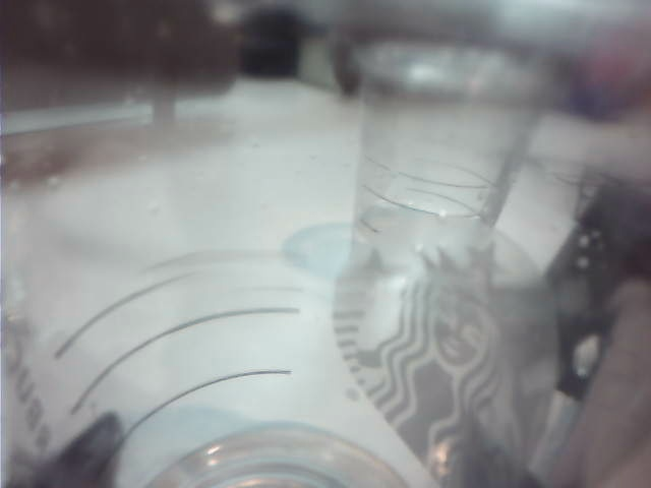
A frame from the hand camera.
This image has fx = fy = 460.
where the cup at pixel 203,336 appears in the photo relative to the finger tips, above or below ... above
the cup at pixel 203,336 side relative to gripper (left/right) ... left
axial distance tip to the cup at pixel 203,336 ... 10.2cm
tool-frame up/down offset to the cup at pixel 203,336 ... down by 6.1cm
